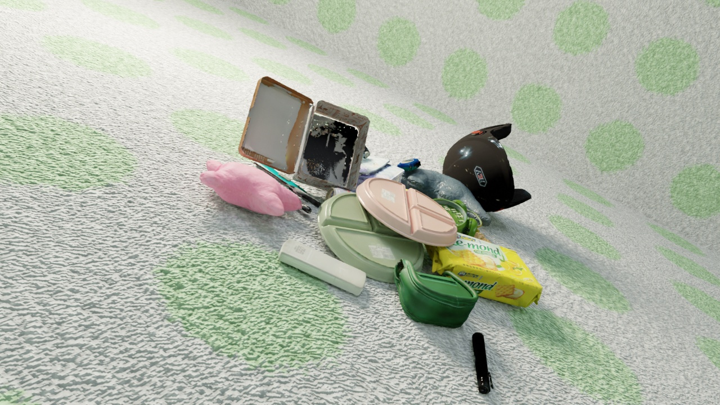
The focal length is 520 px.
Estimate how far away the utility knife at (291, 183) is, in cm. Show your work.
Edges: (254, 162), (320, 206)
Physical size across the view ≈ 17.1 cm
Size in pixels = sqrt((320 - 254)^2 + (206 - 162)^2) = 79 px
Depth = focal length * physical size / size in pixels = 520 * 17.1 / 79 = 112.6 cm
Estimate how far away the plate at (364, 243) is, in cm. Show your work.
Edges: (327, 199), (420, 269)
Physical size across the view ≈ 22.5 cm
Size in pixels = sqrt((420 - 327)^2 + (269 - 199)^2) = 116 px
Depth = focal length * physical size / size in pixels = 520 * 22.5 / 116 = 100.9 cm
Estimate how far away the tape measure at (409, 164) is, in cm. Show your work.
Edges: (397, 166), (419, 161)
Physical size across the view ≈ 6.1 cm
Size in pixels = sqrt((419 - 397)^2 + (166 - 161)^2) = 23 px
Depth = focal length * physical size / size in pixels = 520 * 6.1 / 23 = 137.9 cm
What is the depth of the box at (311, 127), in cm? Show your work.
Edges: (247, 114), (361, 161)
Physical size across the view ≈ 26.3 cm
Size in pixels = sqrt((361 - 247)^2 + (161 - 114)^2) = 123 px
Depth = focal length * physical size / size in pixels = 520 * 26.3 / 123 = 111.2 cm
